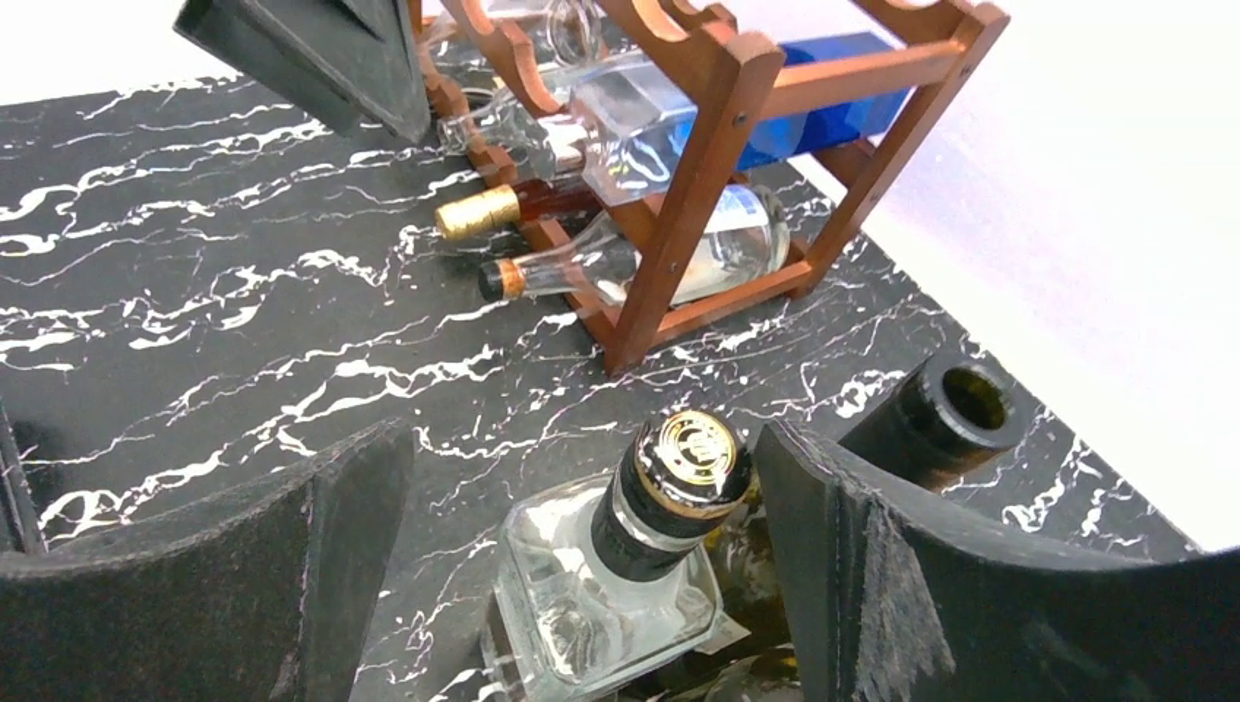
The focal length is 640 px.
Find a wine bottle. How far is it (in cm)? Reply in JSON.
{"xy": [630, 113], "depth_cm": 35.9}
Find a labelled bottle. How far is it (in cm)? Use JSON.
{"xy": [604, 606], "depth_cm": 18.8}
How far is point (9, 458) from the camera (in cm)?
36.3
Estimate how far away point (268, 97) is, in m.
0.580
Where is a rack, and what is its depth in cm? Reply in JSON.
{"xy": [721, 62], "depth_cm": 28.8}
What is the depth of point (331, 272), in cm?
48.7
